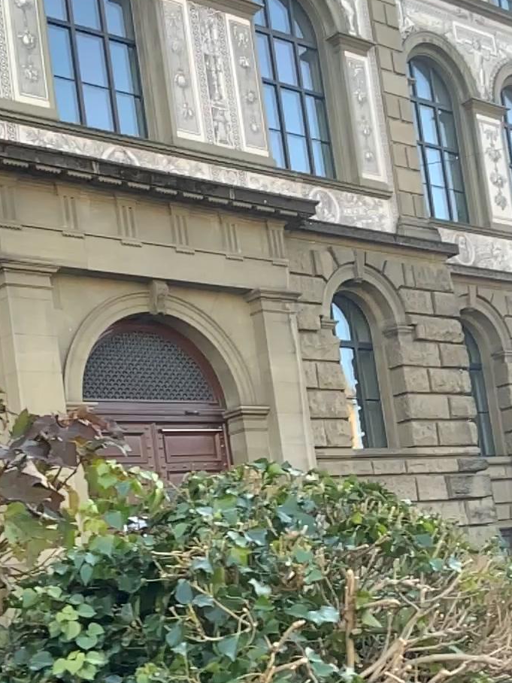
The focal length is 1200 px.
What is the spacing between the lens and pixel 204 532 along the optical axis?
287cm

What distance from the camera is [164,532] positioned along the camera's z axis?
9.64 ft

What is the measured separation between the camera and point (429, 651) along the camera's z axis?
292cm

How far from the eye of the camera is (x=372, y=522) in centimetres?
328

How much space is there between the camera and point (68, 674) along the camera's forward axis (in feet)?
8.22

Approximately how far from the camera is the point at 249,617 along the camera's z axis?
2625mm
